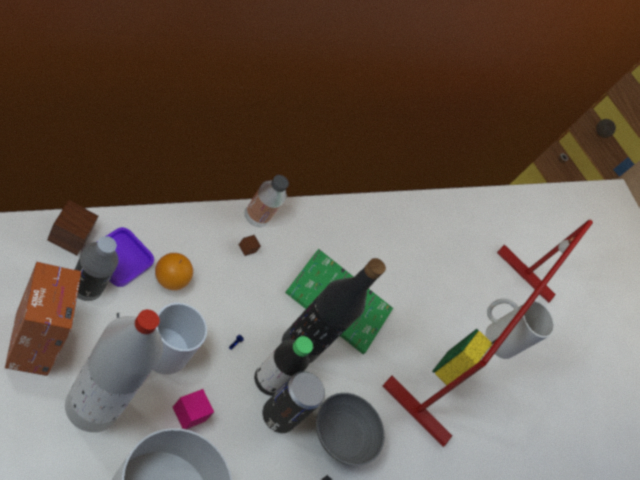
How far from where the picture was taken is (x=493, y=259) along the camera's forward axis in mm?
2023

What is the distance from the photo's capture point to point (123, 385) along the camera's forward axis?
4.215ft

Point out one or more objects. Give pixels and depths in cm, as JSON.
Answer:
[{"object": "sponge", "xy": [462, 356], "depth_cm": 161.2}, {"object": "bowl", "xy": [350, 429], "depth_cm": 162.9}]

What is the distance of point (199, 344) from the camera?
1.481 meters

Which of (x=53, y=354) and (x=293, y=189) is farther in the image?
(x=293, y=189)

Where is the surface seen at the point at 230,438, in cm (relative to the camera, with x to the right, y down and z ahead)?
(-14.9, 33.1, 152.3)

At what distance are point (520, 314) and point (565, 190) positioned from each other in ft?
2.364

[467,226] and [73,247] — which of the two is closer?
[73,247]

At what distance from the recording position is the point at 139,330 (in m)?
1.215

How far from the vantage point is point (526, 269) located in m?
2.034

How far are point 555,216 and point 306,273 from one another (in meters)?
0.744

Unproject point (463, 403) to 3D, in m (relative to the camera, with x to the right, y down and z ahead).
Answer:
(0.279, 0.318, 1.776)

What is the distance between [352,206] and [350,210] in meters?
0.013

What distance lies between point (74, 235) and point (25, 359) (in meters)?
0.238

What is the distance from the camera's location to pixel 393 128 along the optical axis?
223.4 centimetres

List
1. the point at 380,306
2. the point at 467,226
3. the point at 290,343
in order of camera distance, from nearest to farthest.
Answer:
1. the point at 290,343
2. the point at 380,306
3. the point at 467,226

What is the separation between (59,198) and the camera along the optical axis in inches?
79.29

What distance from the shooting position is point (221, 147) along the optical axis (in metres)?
2.050
